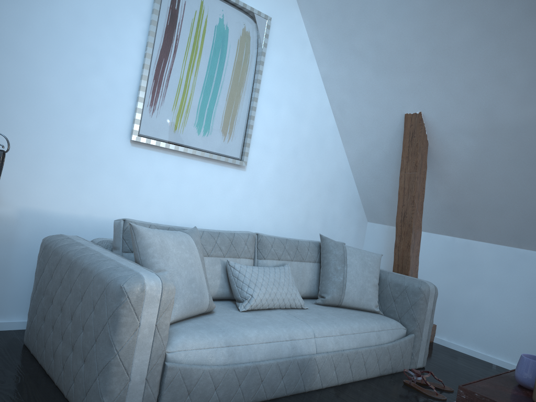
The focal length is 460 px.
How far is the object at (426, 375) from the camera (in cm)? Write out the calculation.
Edge pixels: (409, 369), (453, 391)
Actual span ≈ 31.2 cm
Span in pixels = √((453 - 409)² + (391 - 369)²) = 49 px
Depth = focal length × actual span / span in pixels = 460 × 31.2 / 49 = 292.9 cm
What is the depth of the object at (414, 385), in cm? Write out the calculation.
Edge pixels: (404, 380), (446, 400)
Actual span ≈ 27.9 cm
Span in pixels = √((446 - 404)² + (400 - 380)²) = 47 px
Depth = focal length × actual span / span in pixels = 460 × 27.9 / 47 = 273.1 cm
